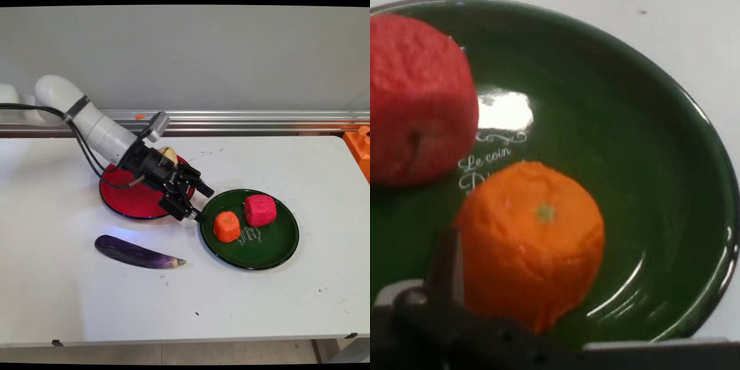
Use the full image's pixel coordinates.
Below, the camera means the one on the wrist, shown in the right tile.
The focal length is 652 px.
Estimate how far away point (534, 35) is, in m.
0.377
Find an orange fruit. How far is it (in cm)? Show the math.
Position in the image: (530, 241)
Edges: (455, 223), (600, 265)
Apparent size = √((600 − 455)² + (265 − 223)²) = 151 px
True size ≈ 6.1 cm
Depth = focal length × true size / apparent size = 652 × 6.1 / 151 = 26.3 cm
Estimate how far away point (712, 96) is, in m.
0.399
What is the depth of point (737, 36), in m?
0.448
